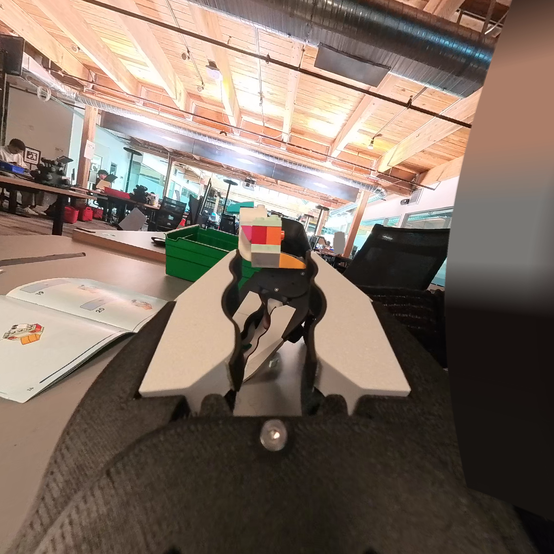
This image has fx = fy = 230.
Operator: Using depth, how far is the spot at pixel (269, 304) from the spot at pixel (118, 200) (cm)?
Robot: 487.7
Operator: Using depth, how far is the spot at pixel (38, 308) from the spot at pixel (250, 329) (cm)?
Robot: 24.9
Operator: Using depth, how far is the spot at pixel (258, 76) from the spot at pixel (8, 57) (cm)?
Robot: 329.6
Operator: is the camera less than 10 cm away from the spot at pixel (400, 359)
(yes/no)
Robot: Yes
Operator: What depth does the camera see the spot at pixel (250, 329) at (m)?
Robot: 0.300
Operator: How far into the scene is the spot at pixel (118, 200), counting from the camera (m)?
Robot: 4.073
